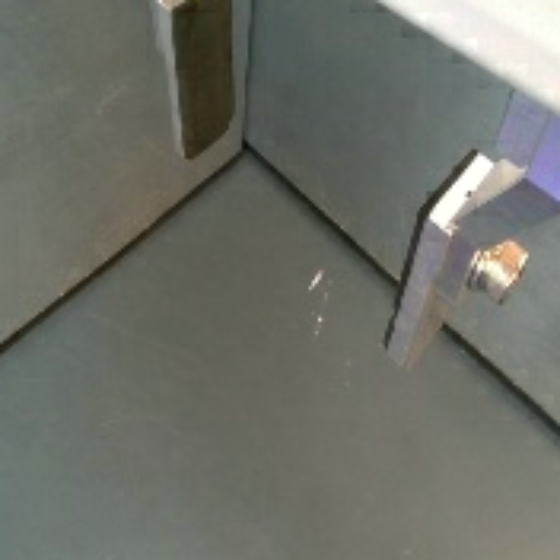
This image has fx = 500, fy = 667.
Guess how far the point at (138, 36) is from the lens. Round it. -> Approx. 39 centimetres.
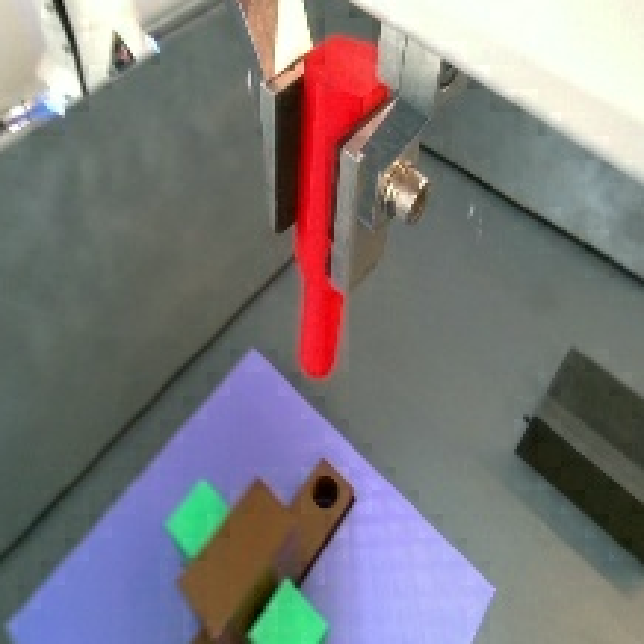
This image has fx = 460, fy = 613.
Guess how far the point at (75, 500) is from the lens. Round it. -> Approx. 39 centimetres.
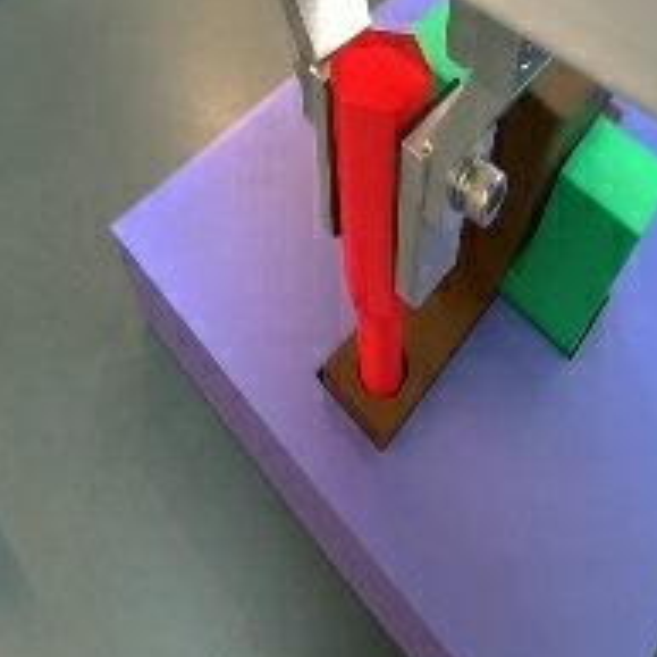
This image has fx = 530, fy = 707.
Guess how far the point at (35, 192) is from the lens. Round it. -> Approx. 30 centimetres.
